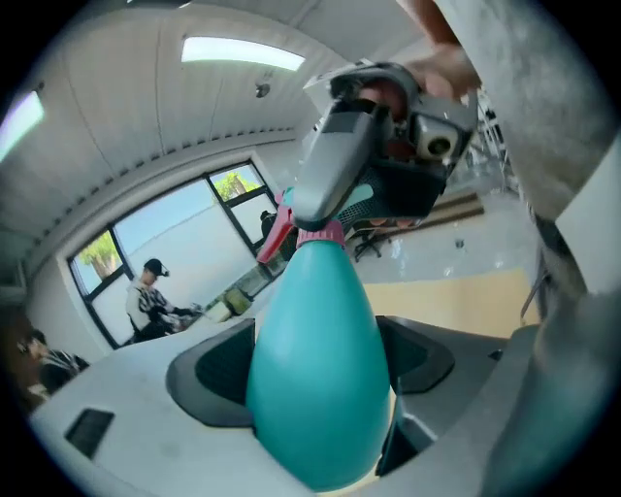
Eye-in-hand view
The depth of the spot at pixel (214, 166) is 1.98 m.
In this image, the depth of the spot at pixel (182, 199) is roughly 1.77 m.
From where the picture was taken, the spot at pixel (441, 241) is about 1.81 m away.
From the viewpoint of this photo, the spot at pixel (392, 288) is 0.43 m away.
